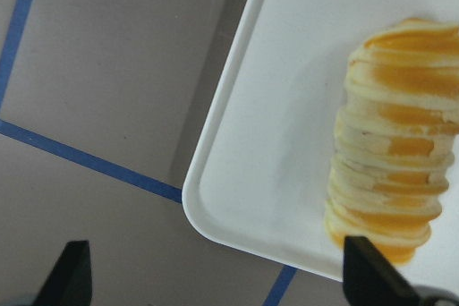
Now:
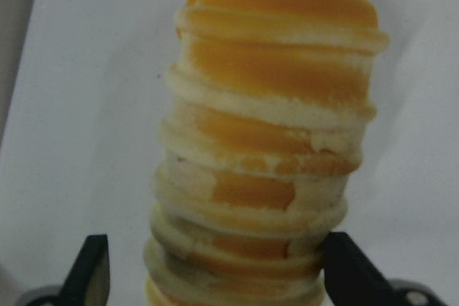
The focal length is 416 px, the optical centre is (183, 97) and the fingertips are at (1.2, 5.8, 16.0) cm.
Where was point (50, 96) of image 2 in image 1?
[254, 99]
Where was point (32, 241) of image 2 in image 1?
[232, 195]
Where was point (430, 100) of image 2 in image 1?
out of view
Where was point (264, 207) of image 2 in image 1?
[417, 155]
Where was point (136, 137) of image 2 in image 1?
[310, 123]
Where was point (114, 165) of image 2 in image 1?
[295, 142]
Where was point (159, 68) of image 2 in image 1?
[327, 79]
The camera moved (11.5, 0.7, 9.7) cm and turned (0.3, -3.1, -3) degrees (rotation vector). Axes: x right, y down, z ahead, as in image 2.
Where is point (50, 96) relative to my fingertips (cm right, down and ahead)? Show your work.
Match in image 1: (254, 99)
Lens distortion: small
With the camera's turn undone = (254, 99) rotated by (-0.3, 3.1, 3) degrees = (277, 106)
Disparity in x = 277 - 50 = 227 px
Pixels from centre = 277 - 183 = 94 px
Depth = (focal length × move right - pixels from centre × move ahead) / disparity = (416 × 11.5 - 94 × 9.7) / 227 = (4784 - 911.8) / 227 = 3872.2 / 227 = 17.1 cm
Right of the camera = (x - centre x) × depth / focal length = (50 - 183) × 17.1 / 416 = -5.5 cm
Down from the camera = (y - centre y) × depth / focal length = (96 - 97) × 17.1 / 416 = 0.0 cm
Offset = (right, down, depth) - fingertips = (-5.5, 0.0, 17.1) - (1.2, 5.8, 16.0) = (-6.7, -5.8, 1.1) cm
Between the fingers? no
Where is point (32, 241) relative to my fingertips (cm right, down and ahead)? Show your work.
Match in image 1: (232, 195)
Lens distortion: small
With the camera's turn undone = (232, 195) rotated by (-0.3, 3.1, 3) degrees = (250, 201)
Disparity in x = 250 - 32 = 218 px
Pixels from centre = 250 - 183 = 67 px
Depth = (focal length × move right - pixels from centre × move ahead) / disparity = (416 × 11.5 - 67 × 9.7) / 218 = (4784 - 649.9) / 218 = 4134.1 / 218 = 19.0 cm
Right of the camera = (x - centre x) × depth / focal length = (32 - 183) × 19.0 / 416 = -6.9 cm
Down from the camera = (y - centre y) × depth / focal length = (241 - 97) × 19.0 / 416 = 6.6 cm
Offset = (right, down, depth) - fingertips = (-6.9, 6.6, 19.0) - (1.2, 5.8, 16.0) = (-8.1, 0.8, 3.0) cm
Between the fingers? no
